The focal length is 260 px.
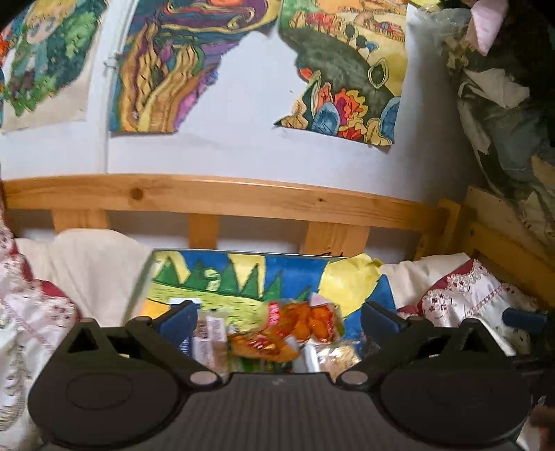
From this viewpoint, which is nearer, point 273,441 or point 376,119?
point 273,441

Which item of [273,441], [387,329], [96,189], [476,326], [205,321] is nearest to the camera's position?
[273,441]

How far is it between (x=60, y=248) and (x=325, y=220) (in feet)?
1.404

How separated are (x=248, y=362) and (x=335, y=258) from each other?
20.7 centimetres

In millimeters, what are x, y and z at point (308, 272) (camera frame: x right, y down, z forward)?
(44, 48, 389)

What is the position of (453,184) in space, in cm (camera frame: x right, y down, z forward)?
(42.3, -13.8, 51.1)

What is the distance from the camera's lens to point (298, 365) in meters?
0.236

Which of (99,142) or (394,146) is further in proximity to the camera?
(394,146)

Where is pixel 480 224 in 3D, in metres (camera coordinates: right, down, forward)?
(0.430, -0.036, 0.426)

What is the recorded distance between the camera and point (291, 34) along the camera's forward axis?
1.085 ft

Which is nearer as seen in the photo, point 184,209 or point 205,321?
point 205,321

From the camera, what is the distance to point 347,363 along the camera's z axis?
0.272 m

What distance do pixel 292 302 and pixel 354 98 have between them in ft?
1.208

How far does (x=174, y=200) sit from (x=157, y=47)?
0.268 m

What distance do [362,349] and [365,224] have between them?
0.726 feet

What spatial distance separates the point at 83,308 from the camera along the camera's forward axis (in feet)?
0.896

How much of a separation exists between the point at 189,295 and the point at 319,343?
0.188m

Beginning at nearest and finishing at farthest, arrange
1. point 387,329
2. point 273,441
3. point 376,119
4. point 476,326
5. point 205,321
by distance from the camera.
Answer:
point 273,441 < point 476,326 < point 387,329 < point 205,321 < point 376,119

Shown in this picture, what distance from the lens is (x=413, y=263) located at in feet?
1.302

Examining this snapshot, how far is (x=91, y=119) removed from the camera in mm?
318

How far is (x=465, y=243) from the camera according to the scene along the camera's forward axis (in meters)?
0.459

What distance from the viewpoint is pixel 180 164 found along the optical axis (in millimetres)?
395

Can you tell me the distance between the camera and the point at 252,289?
0.365 m
